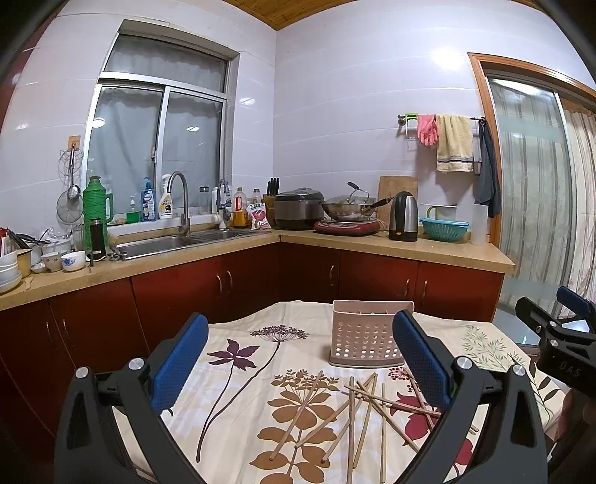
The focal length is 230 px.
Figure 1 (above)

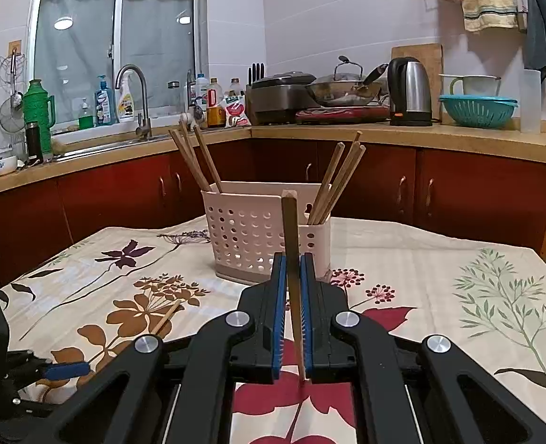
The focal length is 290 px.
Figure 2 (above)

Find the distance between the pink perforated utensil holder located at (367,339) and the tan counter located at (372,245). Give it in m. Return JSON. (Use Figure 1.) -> {"estimate_m": 0.541}
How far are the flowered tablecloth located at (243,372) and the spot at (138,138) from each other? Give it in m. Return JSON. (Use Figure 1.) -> {"estimate_m": 1.552}
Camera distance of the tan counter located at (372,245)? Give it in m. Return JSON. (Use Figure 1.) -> {"estimate_m": 0.917}
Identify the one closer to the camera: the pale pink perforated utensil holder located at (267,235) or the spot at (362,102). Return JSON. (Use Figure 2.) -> {"estimate": "pale pink perforated utensil holder located at (267,235)"}
